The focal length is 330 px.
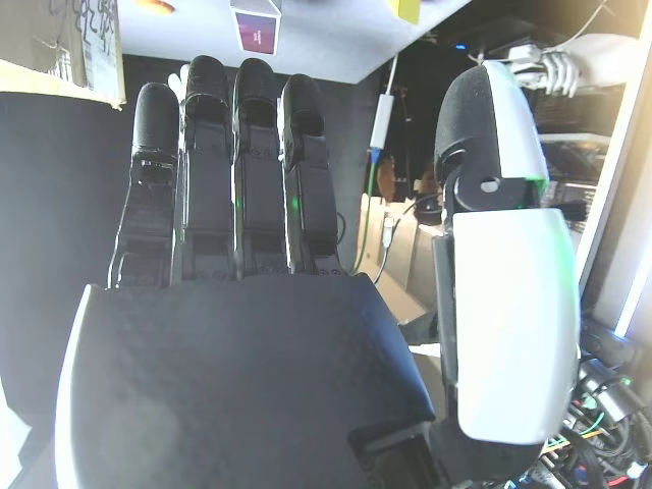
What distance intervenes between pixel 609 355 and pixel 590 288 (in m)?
0.086

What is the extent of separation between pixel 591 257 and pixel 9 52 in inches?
20.89

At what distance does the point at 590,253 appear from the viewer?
0.369 meters

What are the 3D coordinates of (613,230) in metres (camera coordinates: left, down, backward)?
(-0.316, -0.035, -0.344)

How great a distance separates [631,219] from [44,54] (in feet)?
1.701

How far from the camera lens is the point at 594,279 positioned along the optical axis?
14.32 inches

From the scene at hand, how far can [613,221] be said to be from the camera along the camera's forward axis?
0.344m

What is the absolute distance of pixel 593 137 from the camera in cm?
133.0

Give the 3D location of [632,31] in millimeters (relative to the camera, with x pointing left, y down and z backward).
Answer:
(-662, -505, -651)

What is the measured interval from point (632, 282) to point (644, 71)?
0.709ft

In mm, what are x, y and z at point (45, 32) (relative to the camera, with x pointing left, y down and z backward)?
(172, -140, -183)

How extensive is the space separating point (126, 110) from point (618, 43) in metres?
1.080

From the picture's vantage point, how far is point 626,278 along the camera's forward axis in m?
0.328

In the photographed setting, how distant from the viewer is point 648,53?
30.2 centimetres

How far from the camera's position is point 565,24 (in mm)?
737

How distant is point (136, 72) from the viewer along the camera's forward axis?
0.594 metres

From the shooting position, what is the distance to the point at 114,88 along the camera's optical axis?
285mm
